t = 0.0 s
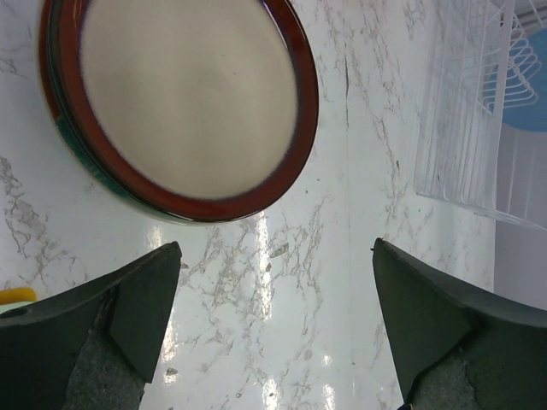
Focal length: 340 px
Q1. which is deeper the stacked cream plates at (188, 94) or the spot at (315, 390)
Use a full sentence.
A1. Comparing the stacked cream plates at (188, 94) with the spot at (315, 390), the object at greater depth is the spot at (315, 390).

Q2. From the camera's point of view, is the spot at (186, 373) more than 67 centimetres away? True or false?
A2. false

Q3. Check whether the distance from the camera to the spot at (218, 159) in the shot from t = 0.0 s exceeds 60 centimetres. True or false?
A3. false

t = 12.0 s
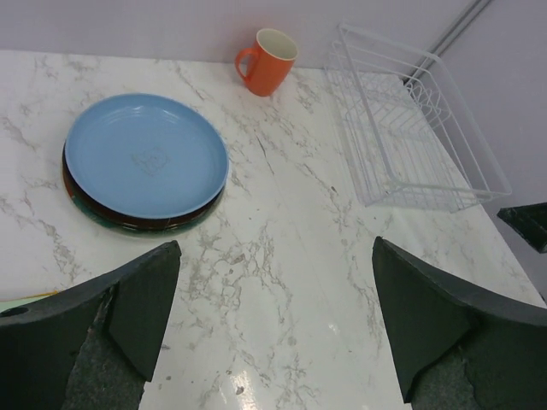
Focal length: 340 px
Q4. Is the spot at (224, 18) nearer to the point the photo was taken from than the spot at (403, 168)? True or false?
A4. true

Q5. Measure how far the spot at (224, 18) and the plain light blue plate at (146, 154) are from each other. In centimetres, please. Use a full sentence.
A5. The vector from the spot at (224, 18) to the plain light blue plate at (146, 154) has a length of 30.3 centimetres.

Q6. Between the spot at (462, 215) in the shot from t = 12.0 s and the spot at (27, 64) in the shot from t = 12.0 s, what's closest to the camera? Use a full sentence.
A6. Looking at the spot at (462, 215) in the shot from t = 12.0 s and the spot at (27, 64) in the shot from t = 12.0 s, what sits nearer the lens is the spot at (27, 64) in the shot from t = 12.0 s.

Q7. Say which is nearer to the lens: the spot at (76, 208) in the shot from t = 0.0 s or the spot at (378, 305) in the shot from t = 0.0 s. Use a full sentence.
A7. When the spot at (76, 208) in the shot from t = 0.0 s and the spot at (378, 305) in the shot from t = 0.0 s are compared by distance to the camera, the closer is the spot at (76, 208) in the shot from t = 0.0 s.

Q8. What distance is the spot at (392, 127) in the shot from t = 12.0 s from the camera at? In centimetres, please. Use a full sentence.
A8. Looking through the camera, the spot at (392, 127) in the shot from t = 12.0 s is about 79.8 centimetres away.

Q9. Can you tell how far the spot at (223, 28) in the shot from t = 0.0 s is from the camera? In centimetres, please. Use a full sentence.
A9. The camera depth at the spot at (223, 28) in the shot from t = 0.0 s is 25.4 centimetres.

